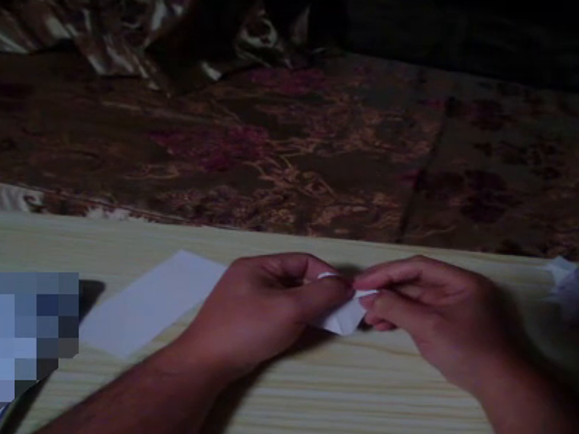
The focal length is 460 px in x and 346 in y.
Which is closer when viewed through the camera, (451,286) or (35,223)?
(451,286)

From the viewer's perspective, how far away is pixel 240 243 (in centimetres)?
42.9

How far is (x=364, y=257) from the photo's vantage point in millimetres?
410

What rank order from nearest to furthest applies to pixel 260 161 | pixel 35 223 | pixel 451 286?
pixel 451 286, pixel 35 223, pixel 260 161

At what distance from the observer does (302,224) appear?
71.3 cm

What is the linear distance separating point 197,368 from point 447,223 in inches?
22.76

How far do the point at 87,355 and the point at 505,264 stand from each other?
1.138 ft

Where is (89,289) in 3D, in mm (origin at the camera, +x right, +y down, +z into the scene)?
(-149, 75, 371)

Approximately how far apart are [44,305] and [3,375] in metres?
0.063

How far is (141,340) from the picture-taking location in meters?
0.327

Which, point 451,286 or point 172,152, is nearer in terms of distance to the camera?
point 451,286

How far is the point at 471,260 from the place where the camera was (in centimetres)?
40.6

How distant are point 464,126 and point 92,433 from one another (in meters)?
1.052

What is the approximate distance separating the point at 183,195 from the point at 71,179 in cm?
17.7

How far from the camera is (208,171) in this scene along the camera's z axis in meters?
0.826

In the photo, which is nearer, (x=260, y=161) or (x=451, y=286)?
(x=451, y=286)

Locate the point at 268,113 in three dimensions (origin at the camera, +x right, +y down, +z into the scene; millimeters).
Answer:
(-35, -281, 1024)

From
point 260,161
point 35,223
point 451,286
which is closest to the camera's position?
point 451,286

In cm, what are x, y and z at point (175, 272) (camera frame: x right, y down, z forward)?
(-9.0, 6.1, 38.7)

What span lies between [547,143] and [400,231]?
57.0 centimetres

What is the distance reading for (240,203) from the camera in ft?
2.471

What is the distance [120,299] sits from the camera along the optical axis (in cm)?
36.3

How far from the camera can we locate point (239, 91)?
110.5cm
